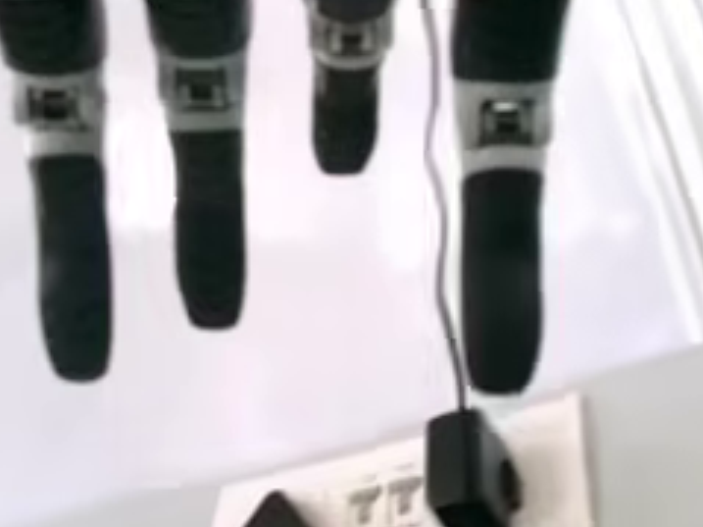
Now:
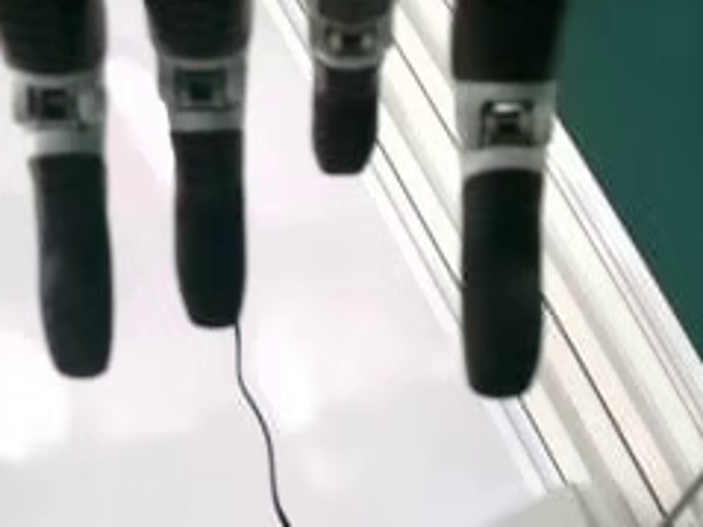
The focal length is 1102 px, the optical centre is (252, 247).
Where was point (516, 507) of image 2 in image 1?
[674, 349]
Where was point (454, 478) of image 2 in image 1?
[612, 308]
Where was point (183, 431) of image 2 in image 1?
[333, 210]
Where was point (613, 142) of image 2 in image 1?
out of view
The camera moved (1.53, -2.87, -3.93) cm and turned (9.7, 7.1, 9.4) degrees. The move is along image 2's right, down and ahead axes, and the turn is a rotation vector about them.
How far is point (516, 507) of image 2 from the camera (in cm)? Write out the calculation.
Match in image 1: (674, 349)
Lens distortion: too large to triangulate
Depth ~ 60.6 cm
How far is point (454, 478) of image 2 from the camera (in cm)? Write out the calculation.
Match in image 1: (612, 308)
Lens distortion: too large to triangulate
Depth ~ 62.1 cm
